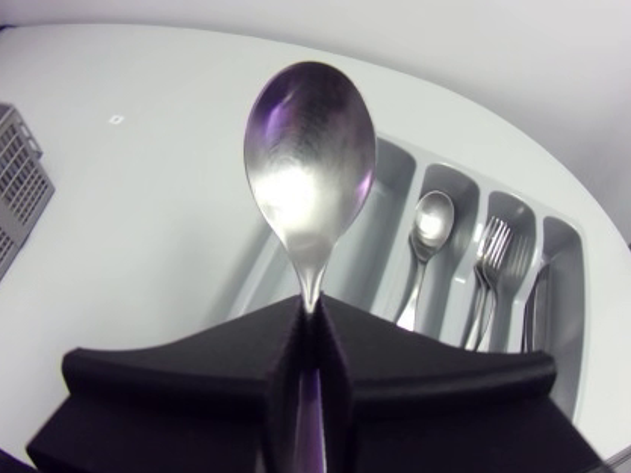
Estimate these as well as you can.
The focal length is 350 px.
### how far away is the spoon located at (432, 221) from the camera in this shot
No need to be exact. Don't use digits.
thirty centimetres

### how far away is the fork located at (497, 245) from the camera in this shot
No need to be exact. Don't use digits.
thirty-one centimetres

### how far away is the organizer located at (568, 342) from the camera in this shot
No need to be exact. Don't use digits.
twenty-four centimetres

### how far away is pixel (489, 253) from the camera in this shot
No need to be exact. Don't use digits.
thirty centimetres

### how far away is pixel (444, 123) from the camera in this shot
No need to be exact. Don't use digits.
forty-three centimetres

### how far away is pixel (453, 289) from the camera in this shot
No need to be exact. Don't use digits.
twenty-seven centimetres

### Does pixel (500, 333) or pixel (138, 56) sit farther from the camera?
pixel (138, 56)

